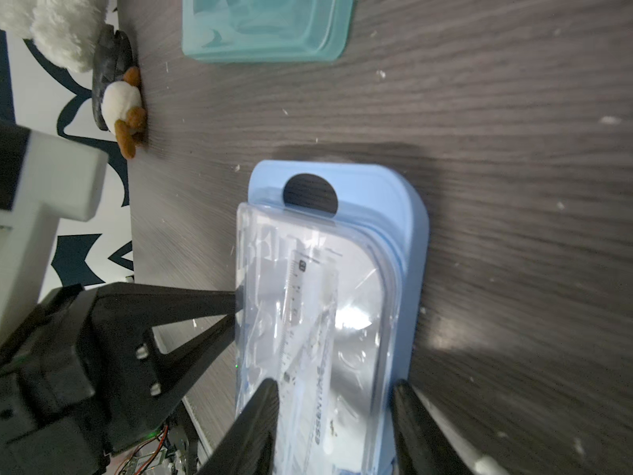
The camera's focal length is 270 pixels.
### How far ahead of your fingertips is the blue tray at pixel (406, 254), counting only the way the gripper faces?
1.2 cm

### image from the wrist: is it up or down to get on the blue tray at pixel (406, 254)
Up

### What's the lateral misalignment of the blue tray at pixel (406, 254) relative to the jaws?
Right 2.0 cm

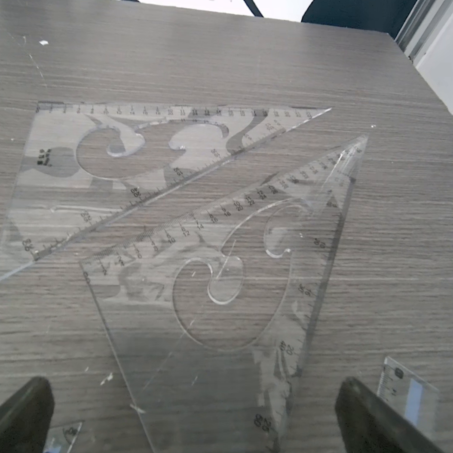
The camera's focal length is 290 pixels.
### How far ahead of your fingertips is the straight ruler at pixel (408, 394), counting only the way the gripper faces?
2.8 cm

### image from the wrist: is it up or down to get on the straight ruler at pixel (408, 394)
Down

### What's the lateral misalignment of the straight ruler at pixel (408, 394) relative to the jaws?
Right 9.6 cm

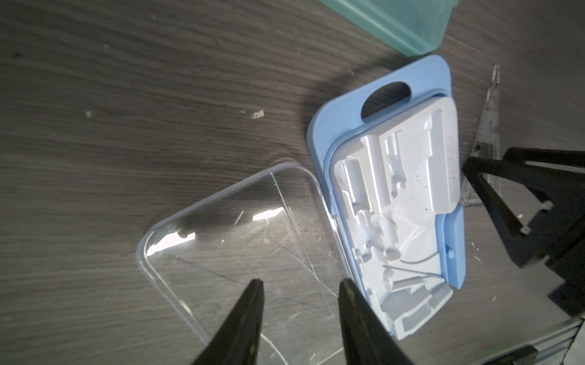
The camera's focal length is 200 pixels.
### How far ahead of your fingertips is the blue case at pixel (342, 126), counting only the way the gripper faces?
5.2 cm

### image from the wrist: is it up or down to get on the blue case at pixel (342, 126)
Up

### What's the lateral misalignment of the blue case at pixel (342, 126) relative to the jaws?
Right 2.6 cm

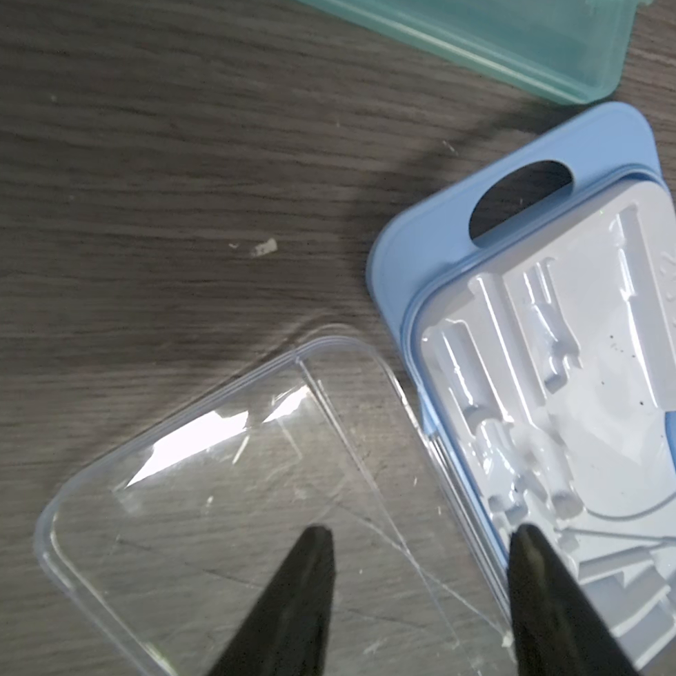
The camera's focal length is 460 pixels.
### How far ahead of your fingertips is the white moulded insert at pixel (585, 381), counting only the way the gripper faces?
6.2 cm

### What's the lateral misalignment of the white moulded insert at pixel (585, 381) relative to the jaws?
Right 5.9 cm

